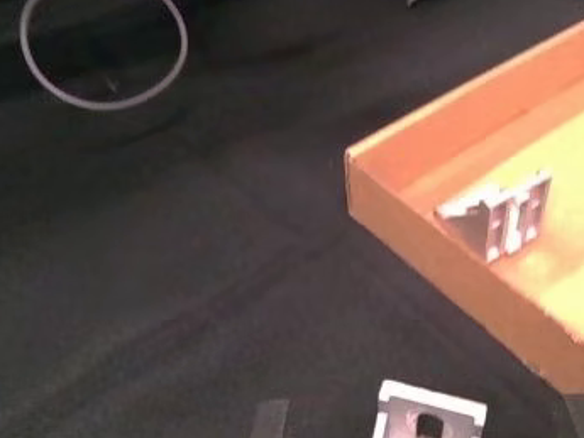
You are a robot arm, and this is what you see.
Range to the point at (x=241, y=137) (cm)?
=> Looks like 38 centimeters.
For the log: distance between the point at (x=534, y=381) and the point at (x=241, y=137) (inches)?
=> The distance is about 8 inches.
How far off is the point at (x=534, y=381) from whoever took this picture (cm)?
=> 26 centimeters from the camera.
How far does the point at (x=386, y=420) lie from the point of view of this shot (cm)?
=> Looks like 22 centimeters.
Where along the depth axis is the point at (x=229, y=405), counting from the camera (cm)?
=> The camera is 26 centimeters from the point at (x=229, y=405).
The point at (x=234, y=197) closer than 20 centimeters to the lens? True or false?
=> False
